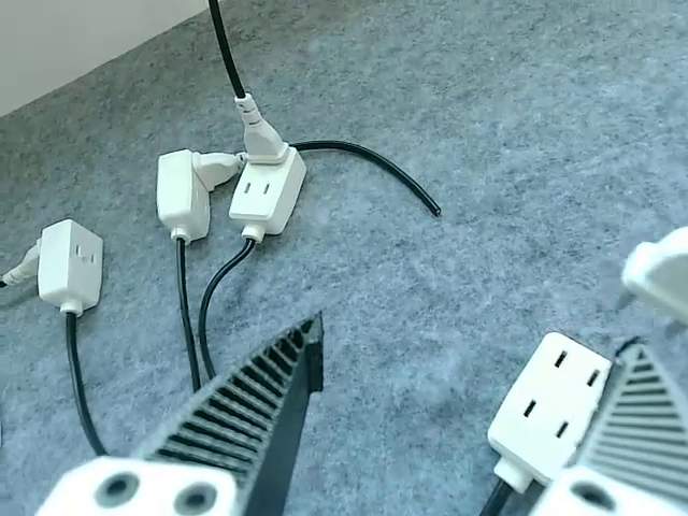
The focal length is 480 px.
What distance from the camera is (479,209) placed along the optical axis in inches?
9.42

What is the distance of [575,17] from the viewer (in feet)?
0.92

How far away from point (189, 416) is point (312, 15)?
0.34 m

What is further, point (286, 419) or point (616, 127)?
point (616, 127)

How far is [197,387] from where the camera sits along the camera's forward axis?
234mm

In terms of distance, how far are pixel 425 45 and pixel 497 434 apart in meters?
0.24

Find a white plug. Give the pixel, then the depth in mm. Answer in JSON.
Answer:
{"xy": [259, 133], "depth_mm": 253}

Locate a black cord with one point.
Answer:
[493, 501]

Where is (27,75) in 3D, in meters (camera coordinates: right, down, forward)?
(-0.262, -0.151, 0.403)

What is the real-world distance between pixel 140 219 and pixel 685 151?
29.9 centimetres

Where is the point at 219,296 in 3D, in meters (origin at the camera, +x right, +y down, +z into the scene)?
(-0.066, 0.020, 0.260)

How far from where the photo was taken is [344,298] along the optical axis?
238mm

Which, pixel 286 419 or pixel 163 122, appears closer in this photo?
pixel 286 419

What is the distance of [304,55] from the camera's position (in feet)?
1.11

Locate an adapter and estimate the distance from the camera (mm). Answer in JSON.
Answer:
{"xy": [183, 195], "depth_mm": 268}

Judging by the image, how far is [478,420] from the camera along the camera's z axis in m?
0.19

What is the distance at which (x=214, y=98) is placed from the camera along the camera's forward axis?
1.132ft

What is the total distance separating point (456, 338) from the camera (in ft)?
0.70

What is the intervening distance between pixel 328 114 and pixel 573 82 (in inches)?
5.48

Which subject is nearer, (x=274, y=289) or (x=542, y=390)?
(x=542, y=390)
